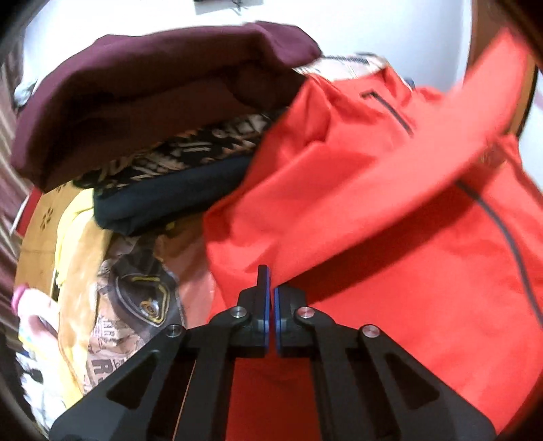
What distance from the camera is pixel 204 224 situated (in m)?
0.182

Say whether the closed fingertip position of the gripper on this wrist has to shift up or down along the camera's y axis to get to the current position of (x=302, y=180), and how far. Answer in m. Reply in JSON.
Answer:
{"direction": "up", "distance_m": 0.066}

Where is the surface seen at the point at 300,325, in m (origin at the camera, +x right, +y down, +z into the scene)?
(0.011, 0.042, 0.074)

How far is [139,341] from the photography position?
0.181 m

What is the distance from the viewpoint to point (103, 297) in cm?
17.2

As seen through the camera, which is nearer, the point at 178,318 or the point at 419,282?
the point at 419,282

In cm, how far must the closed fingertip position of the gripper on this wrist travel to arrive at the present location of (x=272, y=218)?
5.1

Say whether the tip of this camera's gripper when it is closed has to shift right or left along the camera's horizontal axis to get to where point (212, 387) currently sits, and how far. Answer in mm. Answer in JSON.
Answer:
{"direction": "left", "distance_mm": 17}

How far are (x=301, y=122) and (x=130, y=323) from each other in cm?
28.3

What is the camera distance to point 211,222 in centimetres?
18.3

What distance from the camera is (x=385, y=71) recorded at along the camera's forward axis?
0.241 meters

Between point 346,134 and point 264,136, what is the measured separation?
10.9cm

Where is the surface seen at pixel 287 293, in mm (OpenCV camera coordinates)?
(8, 35, 95)

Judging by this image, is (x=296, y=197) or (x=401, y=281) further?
(x=296, y=197)

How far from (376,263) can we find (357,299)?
0.099ft

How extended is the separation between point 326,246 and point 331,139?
0.170 meters

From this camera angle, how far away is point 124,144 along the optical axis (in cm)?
10.3

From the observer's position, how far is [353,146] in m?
0.216

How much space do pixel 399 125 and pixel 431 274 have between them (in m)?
0.195

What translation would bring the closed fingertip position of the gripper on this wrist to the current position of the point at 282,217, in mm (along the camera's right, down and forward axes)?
(9, -36, 37)

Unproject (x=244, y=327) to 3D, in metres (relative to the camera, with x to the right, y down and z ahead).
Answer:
(-0.011, 0.043, 0.074)

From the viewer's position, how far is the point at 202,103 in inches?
4.59

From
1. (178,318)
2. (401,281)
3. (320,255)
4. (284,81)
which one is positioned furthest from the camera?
(178,318)

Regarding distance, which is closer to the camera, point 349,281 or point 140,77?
point 140,77

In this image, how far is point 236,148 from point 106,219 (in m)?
0.157

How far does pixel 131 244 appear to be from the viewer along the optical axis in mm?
243

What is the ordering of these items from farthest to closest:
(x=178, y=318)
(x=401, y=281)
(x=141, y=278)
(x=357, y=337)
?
(x=141, y=278) > (x=178, y=318) > (x=401, y=281) > (x=357, y=337)
